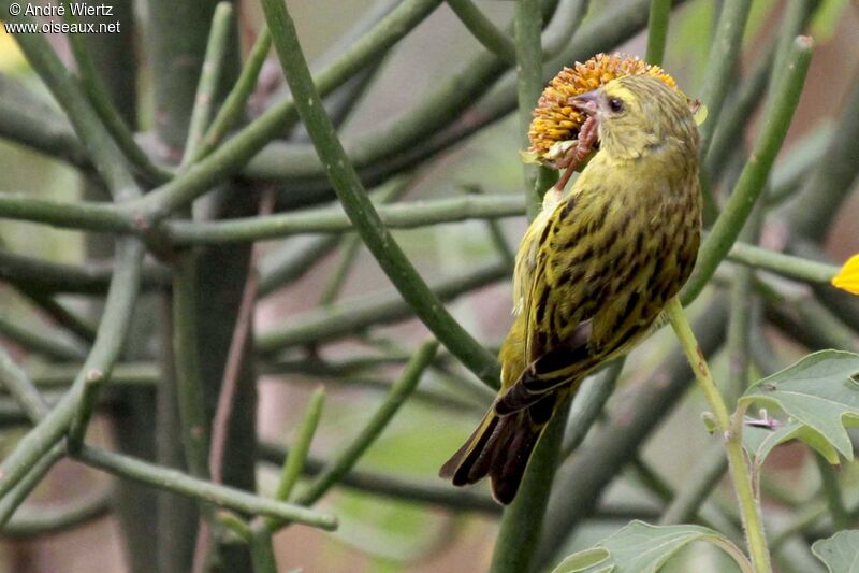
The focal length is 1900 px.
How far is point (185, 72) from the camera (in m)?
0.59
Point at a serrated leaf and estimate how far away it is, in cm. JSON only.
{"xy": [782, 435], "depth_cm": 42.4}
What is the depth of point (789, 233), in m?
0.66
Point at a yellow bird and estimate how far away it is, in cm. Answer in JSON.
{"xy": [594, 269], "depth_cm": 51.0}
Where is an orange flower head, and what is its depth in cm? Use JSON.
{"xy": [570, 86], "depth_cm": 47.1}
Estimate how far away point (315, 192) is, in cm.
60.7
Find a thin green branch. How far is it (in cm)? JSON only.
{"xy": [343, 220], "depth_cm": 49.1}
